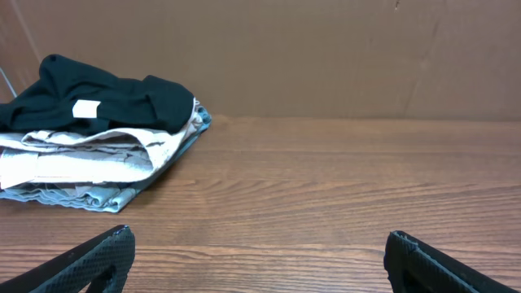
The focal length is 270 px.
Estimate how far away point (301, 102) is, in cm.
61.0
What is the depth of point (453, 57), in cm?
56.9
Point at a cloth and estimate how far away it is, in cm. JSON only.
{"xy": [98, 198], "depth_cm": 32.6}
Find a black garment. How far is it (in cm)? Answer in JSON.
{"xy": [151, 102], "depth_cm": 38.8}
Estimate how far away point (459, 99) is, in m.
0.628
